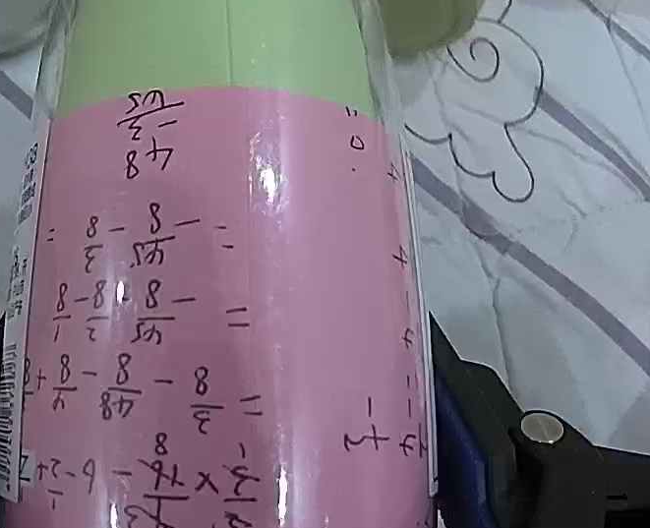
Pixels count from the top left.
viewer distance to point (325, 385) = 0.07 metres
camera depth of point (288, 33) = 0.08 metres
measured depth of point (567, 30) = 0.23 metres
